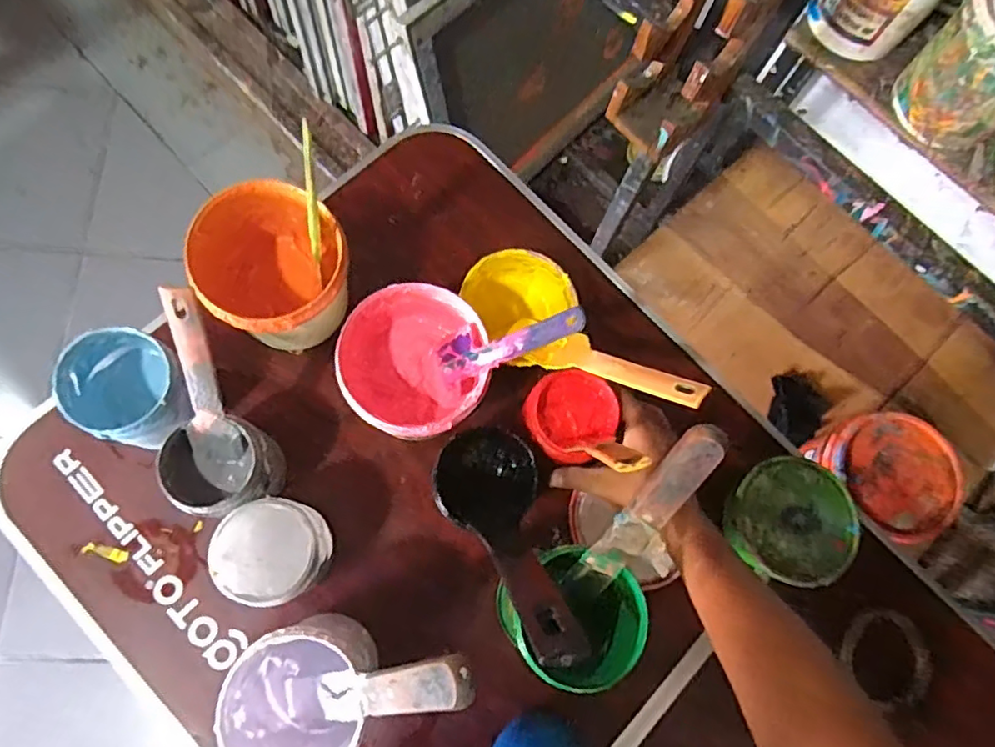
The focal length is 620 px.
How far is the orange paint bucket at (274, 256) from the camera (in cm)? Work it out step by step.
Edges: (269, 179), (270, 347)
Real size ≈ 15.6 cm
Apparent size = √((270 − 269)² + (347 − 179)²) = 168 px
Depth = focal length × real size / apparent size = 620 × 15.6 / 168 = 57.6 cm
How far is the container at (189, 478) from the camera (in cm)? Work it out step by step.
Edges: (156, 466), (286, 466)
Real size ≈ 11.3 cm
Apparent size = 286 − 156 = 130 px
Depth = focal length × real size / apparent size = 620 × 11.3 / 130 = 53.9 cm
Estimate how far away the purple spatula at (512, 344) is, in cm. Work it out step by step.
Edges: (440, 360), (586, 324)
Real size ≈ 12.0 cm
Apparent size = √((586 − 440)² + (360 − 324)²) = 150 px
Depth = focal length × real size / apparent size = 620 × 12.0 / 150 = 49.6 cm
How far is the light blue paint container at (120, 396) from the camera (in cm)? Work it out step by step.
Edges: (51, 388), (186, 388)
Real size ≈ 11.8 cm
Apparent size = 186 − 51 = 135 px
Depth = focal length × real size / apparent size = 620 × 11.8 / 135 = 54.2 cm
